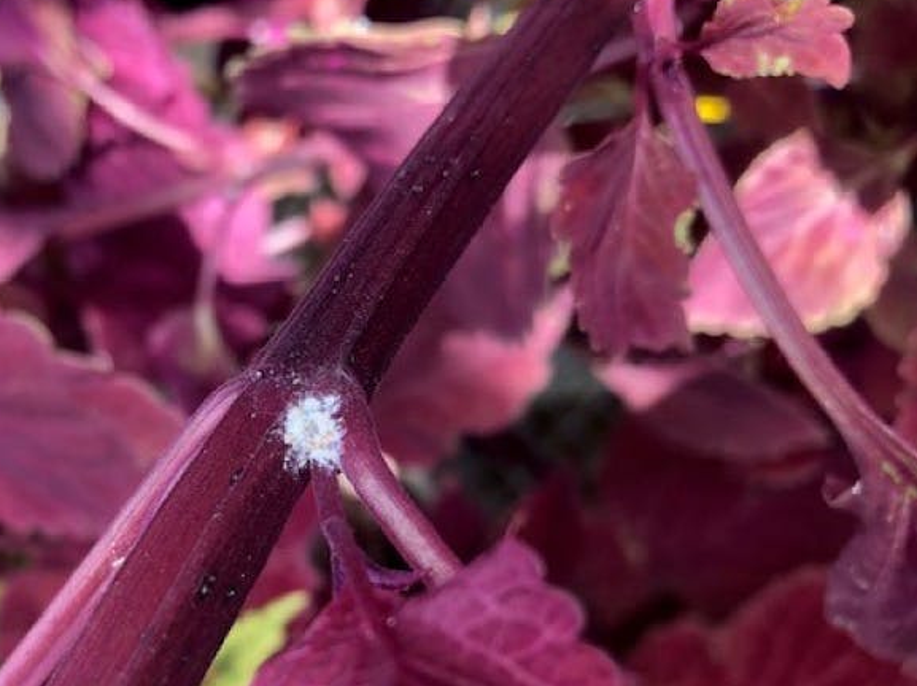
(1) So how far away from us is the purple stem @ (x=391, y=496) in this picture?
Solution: The camera is 0.237 m from the purple stem @ (x=391, y=496).
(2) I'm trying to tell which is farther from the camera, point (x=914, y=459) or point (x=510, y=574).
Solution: Point (x=914, y=459) sits farther back.
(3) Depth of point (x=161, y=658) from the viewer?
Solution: Point (x=161, y=658) sits about 0.228 m away.
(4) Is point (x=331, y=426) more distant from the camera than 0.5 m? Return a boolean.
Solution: false
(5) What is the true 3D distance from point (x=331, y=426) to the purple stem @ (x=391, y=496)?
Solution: It comes to 0.010 m.
